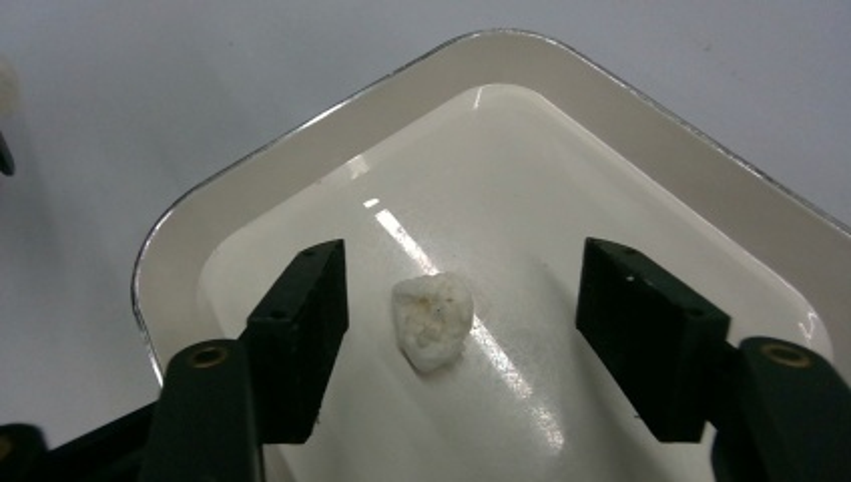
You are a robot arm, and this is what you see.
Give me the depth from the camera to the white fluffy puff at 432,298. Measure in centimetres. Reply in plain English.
The white fluffy puff at 432,298 is at a depth of 11.4 centimetres.
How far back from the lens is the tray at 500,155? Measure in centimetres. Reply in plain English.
The z-distance from the camera to the tray at 500,155 is 14.5 centimetres.
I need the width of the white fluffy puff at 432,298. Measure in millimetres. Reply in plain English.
The real width of the white fluffy puff at 432,298 is roughly 20 millimetres.
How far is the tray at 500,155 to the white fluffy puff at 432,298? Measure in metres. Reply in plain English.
As the crow flies, the tray at 500,155 to the white fluffy puff at 432,298 is 0.058 metres.
